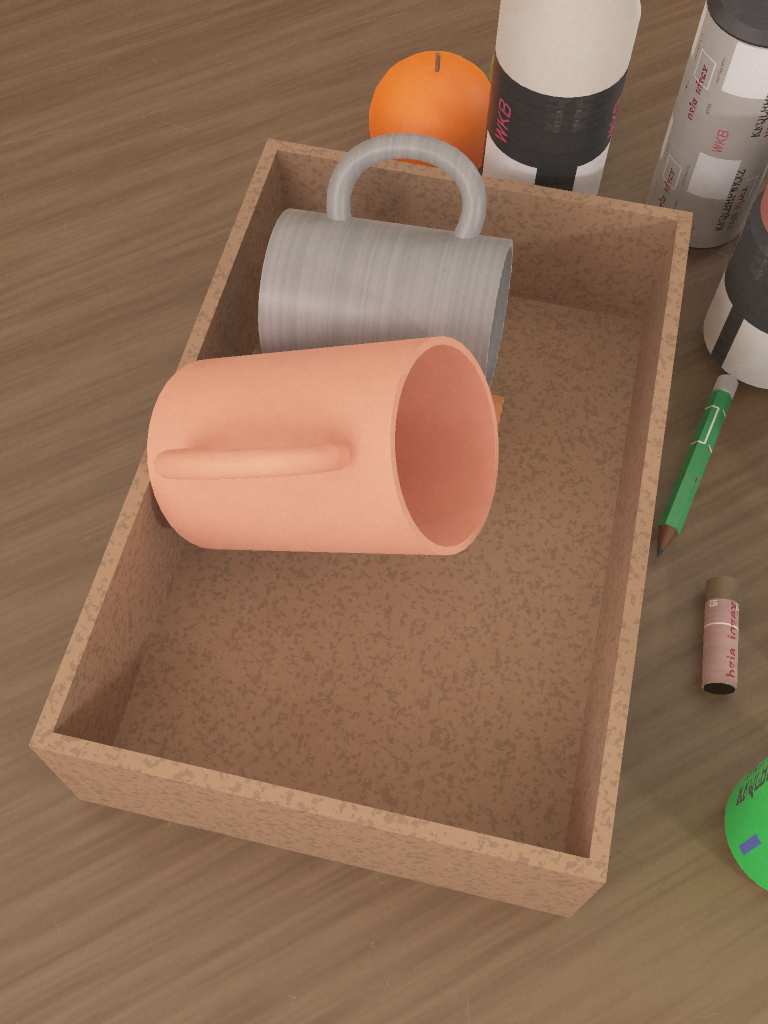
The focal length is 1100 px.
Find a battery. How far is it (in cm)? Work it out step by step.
Location: (721, 635)
Edges: (719, 694), (722, 576)
Size in the image = sqrt((722 - 719)^2 + (694 - 576)^2) = 118 px
Physical size ≈ 5.2 cm
Depth = focal length * physical size / size in the image = 1100 * 5.2 / 118 = 48.5 cm
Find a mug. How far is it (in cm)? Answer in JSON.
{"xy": [386, 266], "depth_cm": 43.6}
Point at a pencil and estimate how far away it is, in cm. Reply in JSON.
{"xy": [695, 461], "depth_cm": 51.3}
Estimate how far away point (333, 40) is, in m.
0.663
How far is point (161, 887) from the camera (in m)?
0.430
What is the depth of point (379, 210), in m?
0.535
